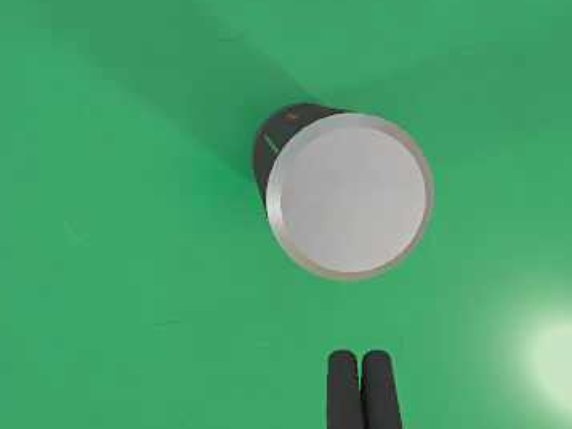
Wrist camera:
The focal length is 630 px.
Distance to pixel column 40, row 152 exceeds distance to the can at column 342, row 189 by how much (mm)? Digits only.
120
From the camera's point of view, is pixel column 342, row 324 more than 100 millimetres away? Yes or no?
yes
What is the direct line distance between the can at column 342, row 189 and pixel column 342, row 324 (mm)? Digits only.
167
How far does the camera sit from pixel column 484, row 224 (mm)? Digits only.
337
